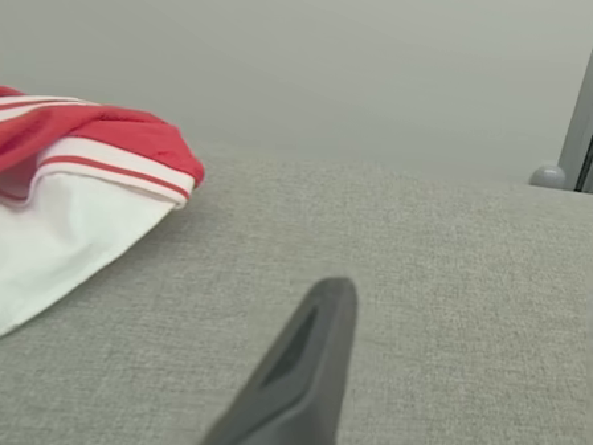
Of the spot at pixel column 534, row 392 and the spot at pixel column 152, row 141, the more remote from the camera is the spot at pixel column 152, row 141.
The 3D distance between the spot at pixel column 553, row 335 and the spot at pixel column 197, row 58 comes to 0.515 m.
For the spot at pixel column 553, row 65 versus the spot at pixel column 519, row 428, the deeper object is the spot at pixel column 553, row 65.
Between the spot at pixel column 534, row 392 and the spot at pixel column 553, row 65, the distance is 0.478 m.
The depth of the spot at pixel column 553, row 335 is 0.263 m.
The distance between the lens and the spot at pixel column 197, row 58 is 0.691 m.
